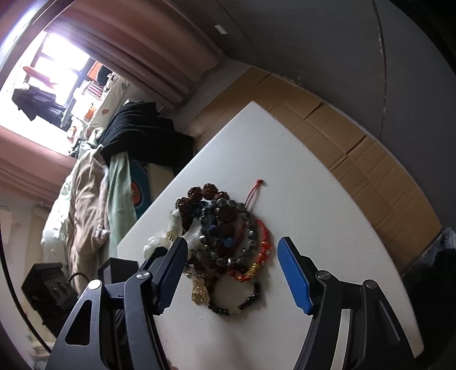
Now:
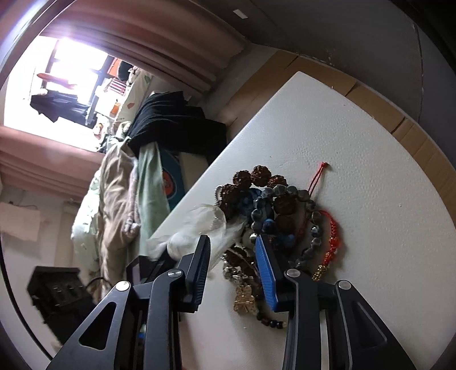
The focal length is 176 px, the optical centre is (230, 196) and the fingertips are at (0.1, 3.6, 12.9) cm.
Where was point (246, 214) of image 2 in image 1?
[197, 221]
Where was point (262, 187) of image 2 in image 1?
[210, 201]
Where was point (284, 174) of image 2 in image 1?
[228, 190]
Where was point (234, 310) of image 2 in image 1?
[192, 299]
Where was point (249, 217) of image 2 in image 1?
[199, 224]
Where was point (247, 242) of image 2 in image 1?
[197, 243]
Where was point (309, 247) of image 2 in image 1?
[246, 247]
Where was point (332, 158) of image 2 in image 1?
[267, 178]
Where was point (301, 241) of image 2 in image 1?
[240, 242]
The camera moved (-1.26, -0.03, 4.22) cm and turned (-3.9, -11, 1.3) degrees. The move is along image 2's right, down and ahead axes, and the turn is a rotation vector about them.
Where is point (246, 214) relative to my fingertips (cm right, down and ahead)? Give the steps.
In image 1: (197, 221)
Lens distortion: too large to triangulate
Depth ≈ 14.6 cm
Right of the camera = (x - centre x) · depth / focal length = (246 - 230) · 14.6 / 176 = 1.3 cm
Down from the camera = (y - centre y) · depth / focal length = (214 - 196) · 14.6 / 176 = 1.5 cm
Offset = (right, down, depth) - fingertips = (1.3, 1.5, 14.6) - (0.1, 3.6, 12.9) = (1.2, -2.1, 1.7) cm
Between the fingers? no
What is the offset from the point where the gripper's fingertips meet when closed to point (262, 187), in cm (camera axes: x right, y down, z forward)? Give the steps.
In image 1: (210, 201)
Lens distortion: too large to triangulate
Depth ≈ 15.5 cm
Right of the camera = (x - centre x) · depth / focal length = (262 - 230) · 15.5 / 176 = 2.8 cm
Down from the camera = (y - centre y) · depth / focal length = (187 - 196) · 15.5 / 176 = -0.8 cm
Offset = (right, down, depth) - fingertips = (2.8, -0.8, 15.5) - (0.1, 3.6, 12.9) = (2.7, -4.4, 2.6) cm
Between the fingers? no
